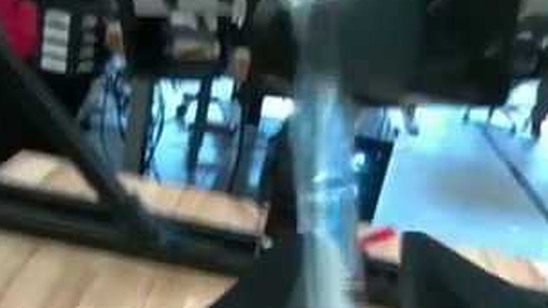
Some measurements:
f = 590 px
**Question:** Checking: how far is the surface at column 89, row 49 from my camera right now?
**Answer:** It's roughly 1.66 meters from the lens.

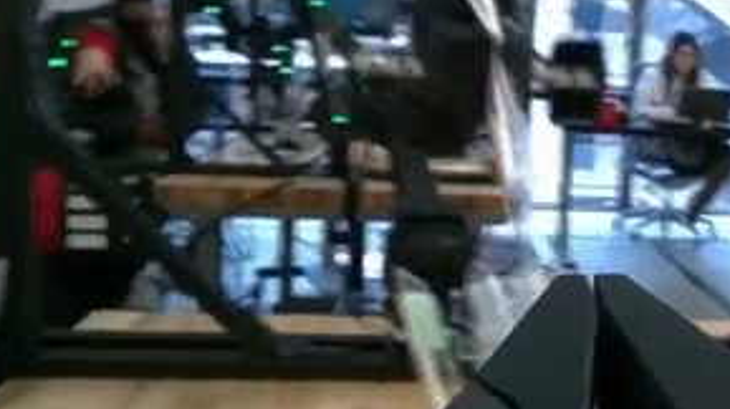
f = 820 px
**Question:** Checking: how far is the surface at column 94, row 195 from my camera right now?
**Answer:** It's roughly 0.75 meters from the lens.

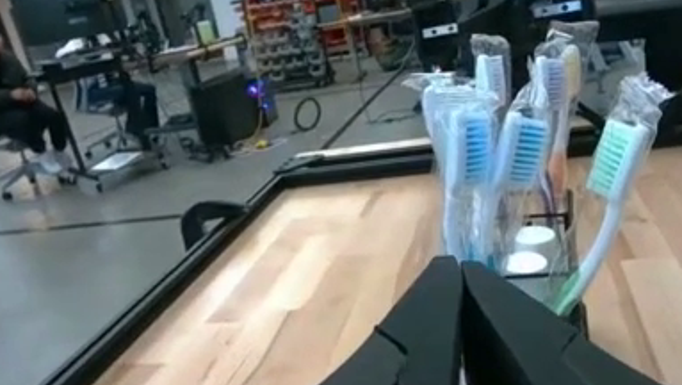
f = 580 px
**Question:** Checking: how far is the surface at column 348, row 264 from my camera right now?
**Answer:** It's roughly 0.60 meters from the lens.

